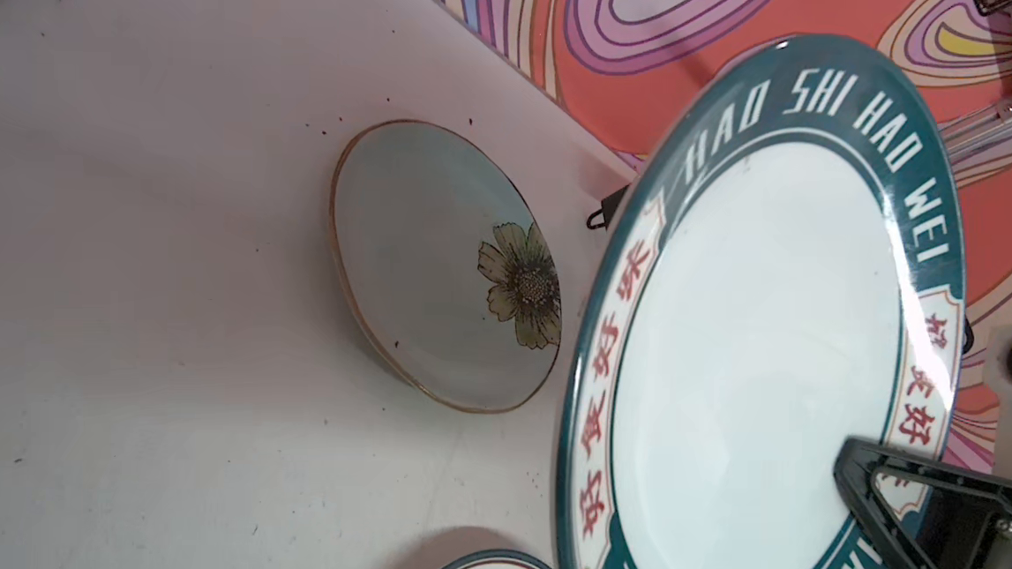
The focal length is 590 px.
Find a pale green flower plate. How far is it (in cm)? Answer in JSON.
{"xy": [441, 259], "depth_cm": 41.4}
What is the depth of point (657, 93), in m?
0.701
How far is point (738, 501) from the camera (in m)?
0.192
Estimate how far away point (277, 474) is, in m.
0.281
